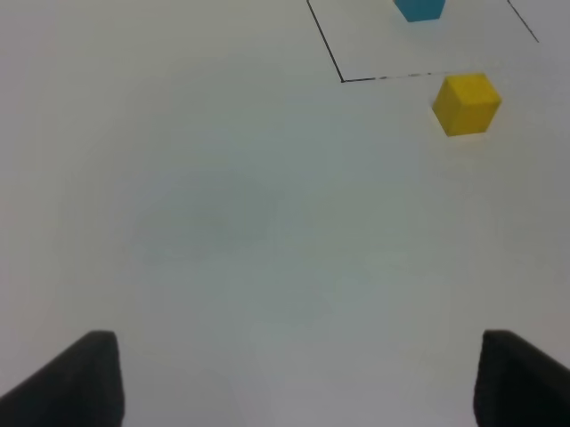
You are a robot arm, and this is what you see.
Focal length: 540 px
(1) the depth at point x=52, y=100? Measure in mm. Digits only.
Solution: 493
(2) Is point x=166, y=359 in excess of 200 millimeters from the lens?
Solution: yes
(3) Estimate how far from the lens point x=75, y=340 is. Measure in mm. Digits only.
Solution: 361
(4) Under 1000 millimeters from the camera, point x=562, y=243?
Solution: yes
(5) Tell me how far into the scene point x=277, y=68 sits, measured from the camera. Measure in mm. Digits only.
Solution: 541
